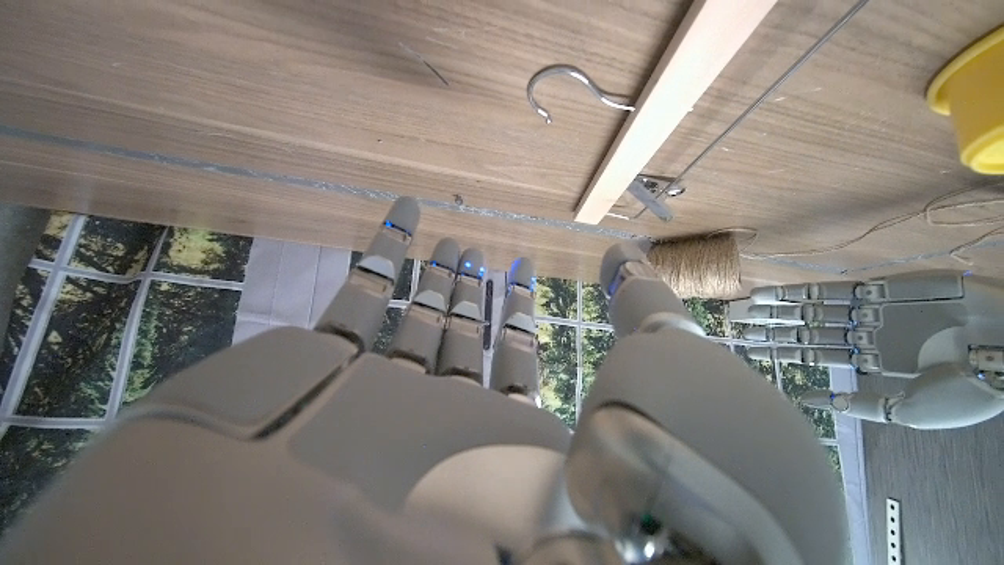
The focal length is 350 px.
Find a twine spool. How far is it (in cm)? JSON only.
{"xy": [695, 261], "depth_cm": 43.5}
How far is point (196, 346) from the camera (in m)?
0.543
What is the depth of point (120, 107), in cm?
27.4
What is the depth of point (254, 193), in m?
0.417
